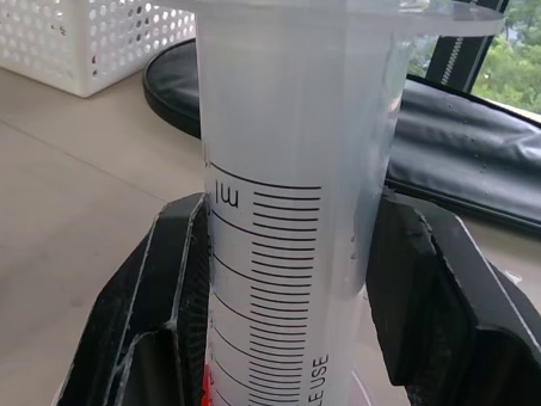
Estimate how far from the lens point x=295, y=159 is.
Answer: About 3.1 inches from the camera.
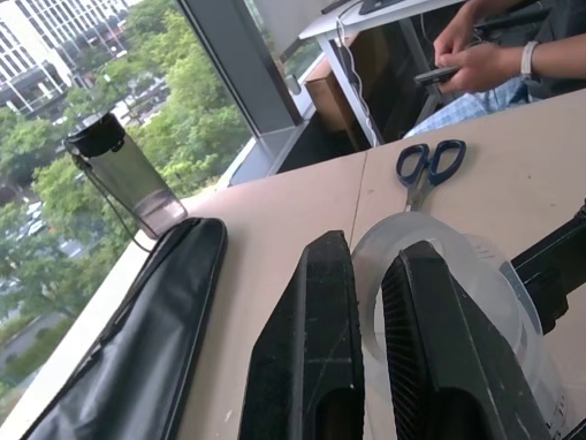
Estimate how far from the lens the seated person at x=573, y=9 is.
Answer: About 24.2 inches from the camera.
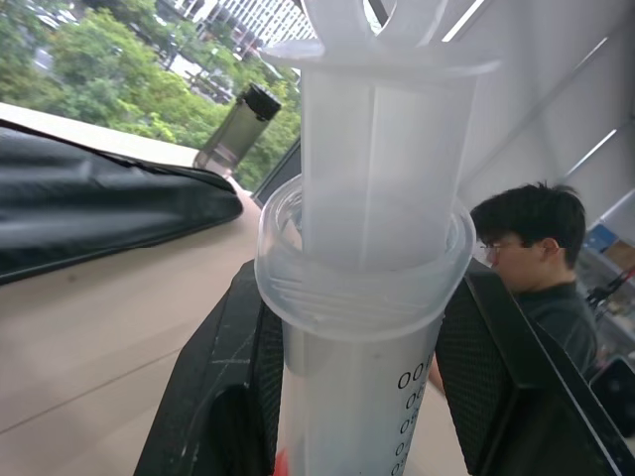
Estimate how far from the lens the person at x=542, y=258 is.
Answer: About 34.2 inches from the camera.
